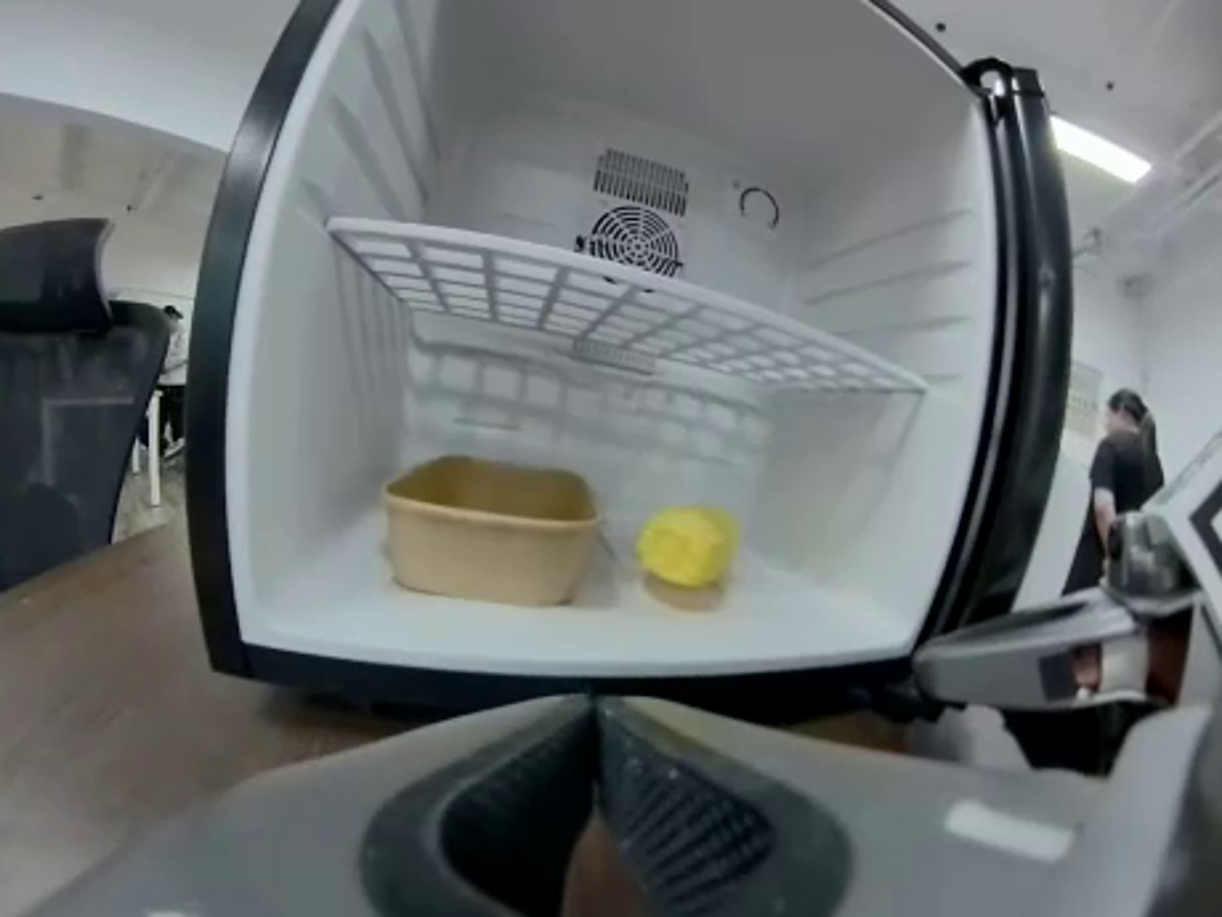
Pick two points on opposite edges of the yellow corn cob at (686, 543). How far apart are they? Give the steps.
Physical size ≈ 4.8 cm
Edges: (675, 588), (695, 508)
Apparent size = √((695 - 675)² + (588 - 508)²) = 82 px
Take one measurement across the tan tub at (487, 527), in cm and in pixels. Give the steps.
Physical size ≈ 10.2 cm
Edges: (386, 517), (594, 543)
Apparent size = √((594 - 386)² + (543 - 517)²) = 210 px
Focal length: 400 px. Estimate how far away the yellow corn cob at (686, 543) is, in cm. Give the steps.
Distance from the camera = focal length · physical size / apparent size = 400 · 4.8 / 82 = 23.4 cm
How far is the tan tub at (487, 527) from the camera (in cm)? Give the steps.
Distance from the camera = focal length · physical size / apparent size = 400 · 10.2 / 210 = 19.4 cm
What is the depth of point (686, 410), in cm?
37.3
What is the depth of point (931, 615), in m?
0.215
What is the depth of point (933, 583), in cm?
21.0
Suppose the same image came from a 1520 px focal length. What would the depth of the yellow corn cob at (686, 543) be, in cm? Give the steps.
Distance from the camera = focal length · physical size / apparent size = 1520 · 4.8 / 82 = 89.0 cm
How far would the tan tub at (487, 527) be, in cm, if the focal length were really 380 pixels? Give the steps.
Distance from the camera = focal length · physical size / apparent size = 380 · 10.2 / 210 = 18.5 cm
